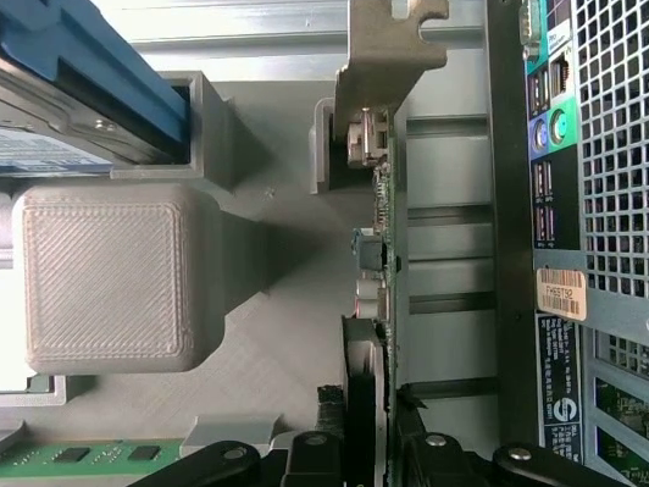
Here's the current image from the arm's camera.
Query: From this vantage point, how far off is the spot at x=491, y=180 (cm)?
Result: I'd estimate 20.7 centimeters.
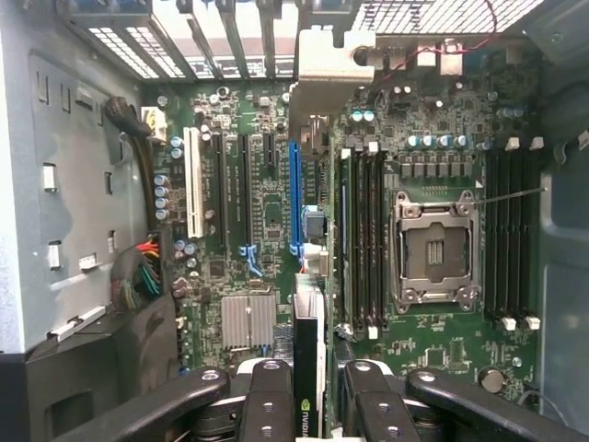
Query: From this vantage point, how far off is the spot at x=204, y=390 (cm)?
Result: I'd estimate 9.1 centimeters.
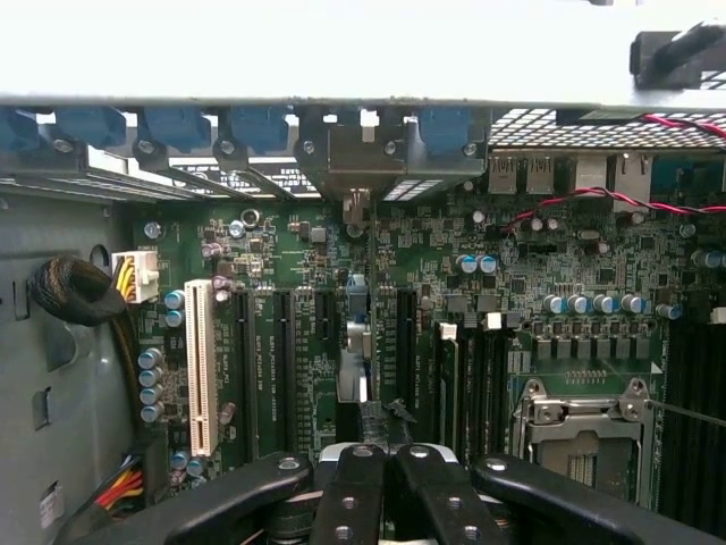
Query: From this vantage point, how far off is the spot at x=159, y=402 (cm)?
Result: I'd estimate 22.6 centimeters.
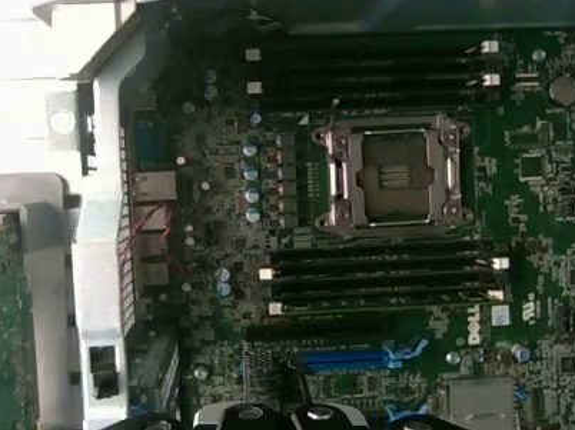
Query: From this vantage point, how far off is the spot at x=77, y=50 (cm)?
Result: I'd estimate 20.3 centimeters.
